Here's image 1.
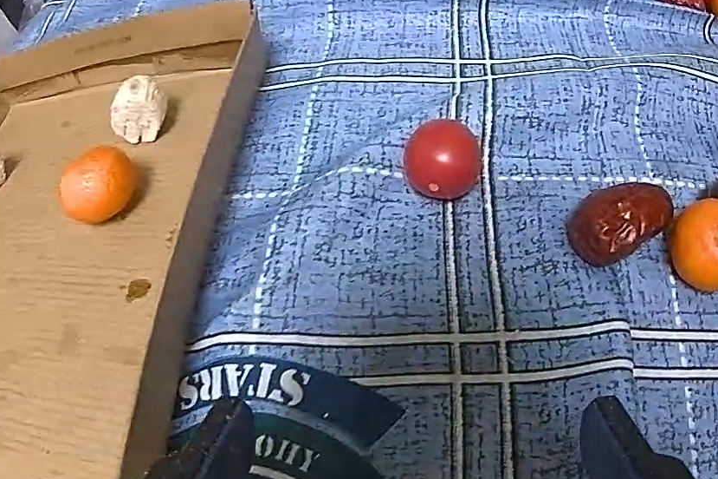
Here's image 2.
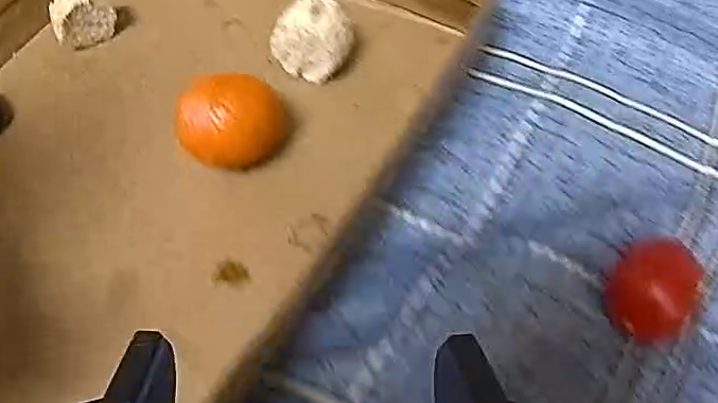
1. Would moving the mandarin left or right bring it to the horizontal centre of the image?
right
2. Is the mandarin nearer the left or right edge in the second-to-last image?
left
